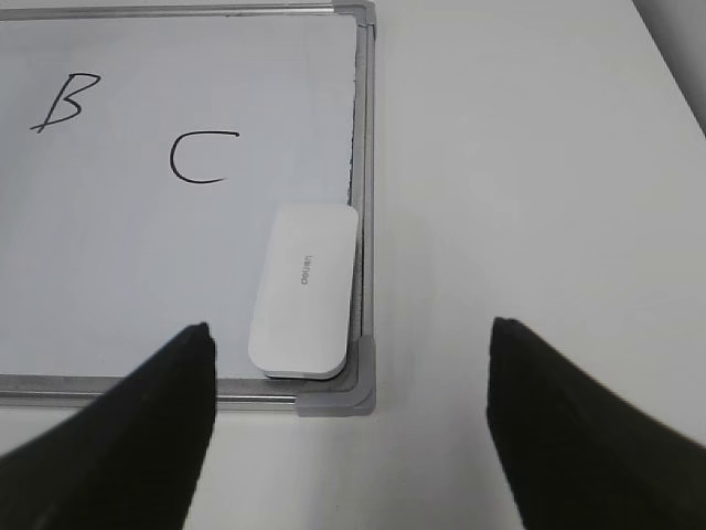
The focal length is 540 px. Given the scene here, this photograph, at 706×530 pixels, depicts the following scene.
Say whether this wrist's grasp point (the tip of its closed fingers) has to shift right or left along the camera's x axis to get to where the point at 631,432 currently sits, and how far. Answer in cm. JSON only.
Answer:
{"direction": "right", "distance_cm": 4.0}

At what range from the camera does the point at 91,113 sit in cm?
50.5

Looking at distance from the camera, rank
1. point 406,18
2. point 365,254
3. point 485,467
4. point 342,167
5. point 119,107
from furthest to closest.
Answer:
point 406,18, point 119,107, point 342,167, point 365,254, point 485,467

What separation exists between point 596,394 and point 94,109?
527 mm

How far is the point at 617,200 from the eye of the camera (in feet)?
1.396

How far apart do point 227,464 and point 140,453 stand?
262 millimetres

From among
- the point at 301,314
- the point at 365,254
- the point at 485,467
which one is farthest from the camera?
the point at 365,254

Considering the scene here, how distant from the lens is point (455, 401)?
0.335 m

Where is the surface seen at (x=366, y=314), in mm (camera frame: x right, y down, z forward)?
(8, 47, 364)

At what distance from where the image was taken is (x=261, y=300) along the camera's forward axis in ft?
1.165

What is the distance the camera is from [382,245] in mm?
408

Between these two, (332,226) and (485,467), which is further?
(332,226)

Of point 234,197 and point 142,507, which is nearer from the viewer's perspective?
point 142,507

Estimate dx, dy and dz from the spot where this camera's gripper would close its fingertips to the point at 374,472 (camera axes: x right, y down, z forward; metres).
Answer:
(0.012, 0.105, 0.192)

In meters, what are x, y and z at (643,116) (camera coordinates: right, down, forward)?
(0.254, -0.113, 0.482)

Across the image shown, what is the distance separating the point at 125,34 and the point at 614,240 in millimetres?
520

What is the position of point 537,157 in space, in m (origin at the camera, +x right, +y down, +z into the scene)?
(0.153, -0.073, 0.457)

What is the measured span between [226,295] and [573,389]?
318 millimetres

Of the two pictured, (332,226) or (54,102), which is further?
(54,102)

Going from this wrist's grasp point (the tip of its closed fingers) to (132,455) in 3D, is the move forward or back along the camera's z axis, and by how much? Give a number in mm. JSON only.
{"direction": "back", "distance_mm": 44}

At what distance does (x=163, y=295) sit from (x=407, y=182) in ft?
0.682

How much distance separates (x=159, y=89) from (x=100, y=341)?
10.48 inches

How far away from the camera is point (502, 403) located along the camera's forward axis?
0.367ft

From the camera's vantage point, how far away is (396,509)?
0.300m

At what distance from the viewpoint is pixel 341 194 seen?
16.89 inches

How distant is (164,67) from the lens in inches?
21.38

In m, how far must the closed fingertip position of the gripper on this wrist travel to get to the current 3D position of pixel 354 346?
0.229
